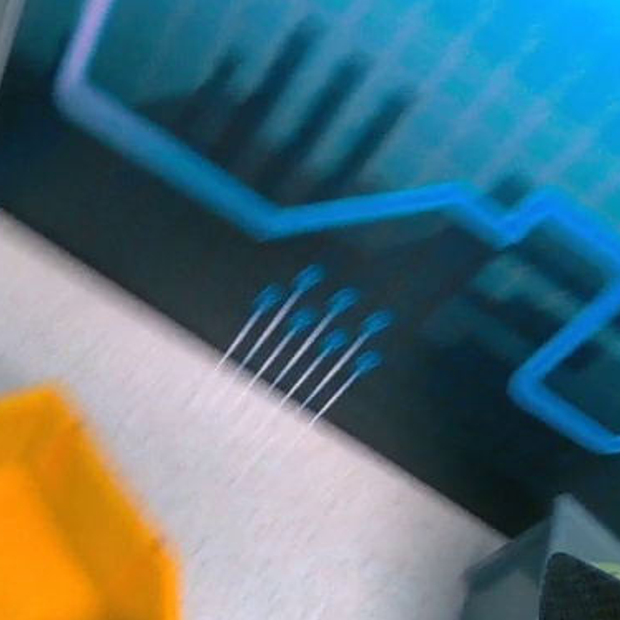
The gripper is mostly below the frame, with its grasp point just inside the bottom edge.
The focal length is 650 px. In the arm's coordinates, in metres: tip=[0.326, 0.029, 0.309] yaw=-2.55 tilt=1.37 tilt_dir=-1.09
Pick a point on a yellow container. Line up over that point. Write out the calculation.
Yellow container: at (22, 556)
Spot straight below the gripper: below the picture
Error right in the picture ≈ 0.013 m
Error up in the picture ≈ 0.176 m
Picture right, in the arm's axes = (cos(yaw), sin(yaw)) = (cos(-2.55), sin(-2.55)) = (-0.830, -0.558)
Picture up, in the arm's axes = (-sin(yaw), cos(yaw)) = (0.558, -0.830)
Move = error right * picture right + error up * picture up = 0.013 * (-0.830, -0.558) + 0.176 * (0.558, -0.830) = (0.087, -0.153) m
New position = tip + move = (0.326, 0.029) + (0.087, -0.153) = (0.413, -0.124) m
Length of the move = sqrt(0.087^2 + (-0.153)^2) = 0.176 m
Lined up already (within 0.02 m)? 0.176 >= 0.02, so no
